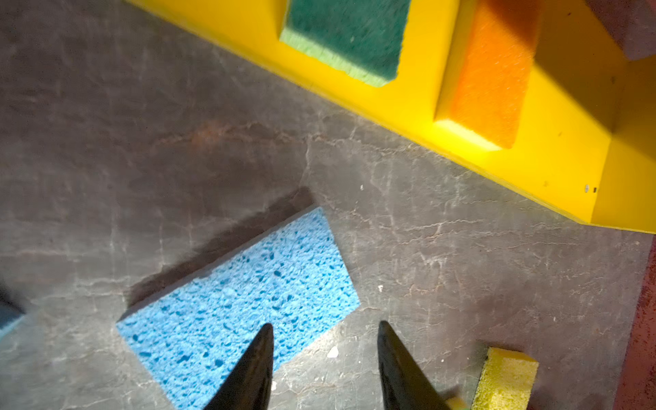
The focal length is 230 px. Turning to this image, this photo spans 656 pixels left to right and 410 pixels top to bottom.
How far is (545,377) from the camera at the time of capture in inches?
12.14

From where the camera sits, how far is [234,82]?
0.14 metres

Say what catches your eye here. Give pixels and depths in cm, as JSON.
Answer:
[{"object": "green-topped sponge", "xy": [347, 35], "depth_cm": 12.8}, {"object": "blue sponge", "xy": [241, 301], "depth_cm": 13.4}]

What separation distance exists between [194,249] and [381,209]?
0.13 metres

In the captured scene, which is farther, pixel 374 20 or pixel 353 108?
pixel 353 108

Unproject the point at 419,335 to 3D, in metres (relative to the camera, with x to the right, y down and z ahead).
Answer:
(0.086, 0.113, 0.212)

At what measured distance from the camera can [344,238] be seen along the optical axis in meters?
0.17

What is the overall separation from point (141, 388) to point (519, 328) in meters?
0.37

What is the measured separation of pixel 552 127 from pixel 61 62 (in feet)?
1.27

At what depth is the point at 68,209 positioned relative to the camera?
0.11 metres

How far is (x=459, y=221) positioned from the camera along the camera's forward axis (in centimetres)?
22.0

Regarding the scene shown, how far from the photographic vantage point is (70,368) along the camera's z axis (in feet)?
0.39

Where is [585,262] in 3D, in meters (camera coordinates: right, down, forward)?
(0.363, 0.077, 0.322)

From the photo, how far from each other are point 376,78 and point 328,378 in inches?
8.07

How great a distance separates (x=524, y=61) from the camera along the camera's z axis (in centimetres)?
18.3

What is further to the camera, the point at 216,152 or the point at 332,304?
the point at 332,304

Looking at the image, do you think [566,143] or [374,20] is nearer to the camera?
[374,20]

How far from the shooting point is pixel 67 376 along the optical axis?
11.9cm
